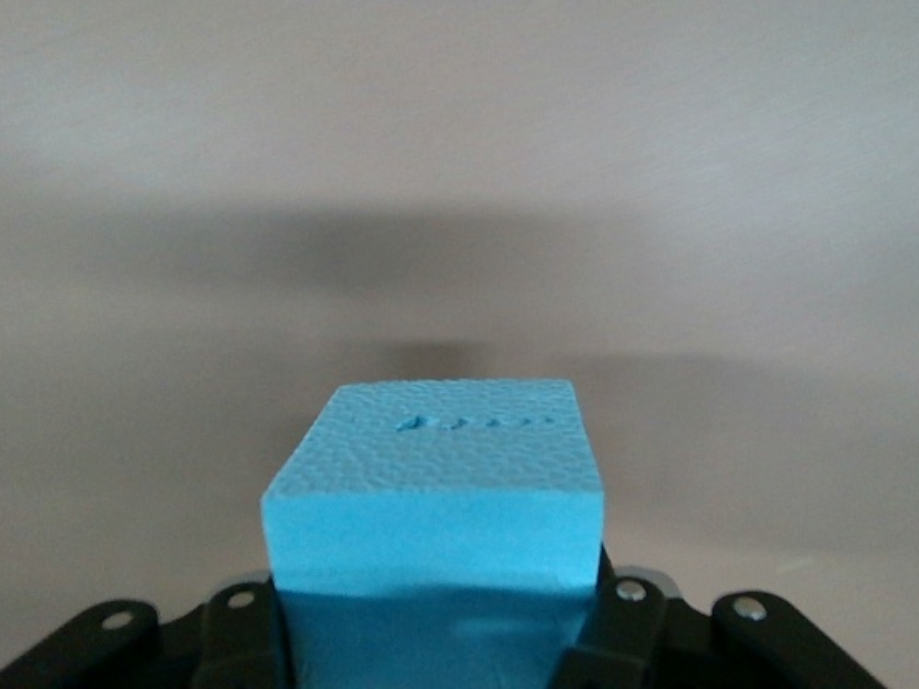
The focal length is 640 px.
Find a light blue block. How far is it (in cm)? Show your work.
Position in the image: (432, 514)
Opposite edges: (266, 534), (600, 534)
Apparent size = 600 − 266 = 334 px
Actual size ≈ 5.8 cm
Depth = focal length × actual size ÷ apparent size = 640 × 5.8 ÷ 334 = 11.1 cm
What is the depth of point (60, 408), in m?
0.265
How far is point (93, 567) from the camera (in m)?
0.275
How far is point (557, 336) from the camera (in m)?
0.237
